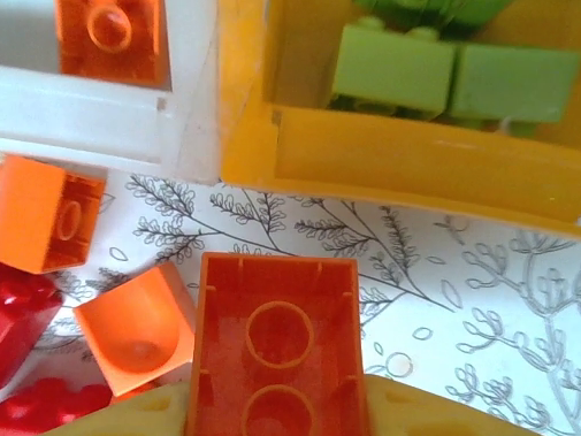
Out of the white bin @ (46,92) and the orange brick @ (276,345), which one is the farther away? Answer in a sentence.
Of the pair the white bin @ (46,92) and the orange brick @ (276,345), the one farther out is the white bin.
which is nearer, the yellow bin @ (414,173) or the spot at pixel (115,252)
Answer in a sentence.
Looking at the yellow bin @ (414,173) and the spot at pixel (115,252), the camera sits closer to the yellow bin @ (414,173).
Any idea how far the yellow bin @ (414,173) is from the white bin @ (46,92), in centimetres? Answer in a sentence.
The estimated distance from the white bin @ (46,92) to the yellow bin @ (414,173) is 9.9 cm.
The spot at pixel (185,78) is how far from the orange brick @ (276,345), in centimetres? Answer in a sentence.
The distance from the orange brick @ (276,345) to the spot at pixel (185,78) is 6.2 cm.
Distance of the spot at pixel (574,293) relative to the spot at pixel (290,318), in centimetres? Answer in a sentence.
The spot at pixel (574,293) lies at a distance from the spot at pixel (290,318) of about 12.8 cm.
